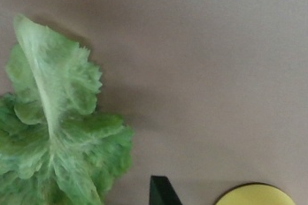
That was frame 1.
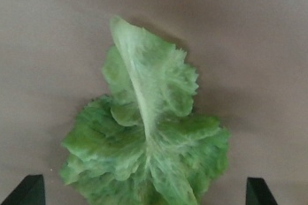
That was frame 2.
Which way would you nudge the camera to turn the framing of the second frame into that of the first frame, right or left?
right

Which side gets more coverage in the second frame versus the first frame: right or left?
left

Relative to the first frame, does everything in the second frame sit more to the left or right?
right

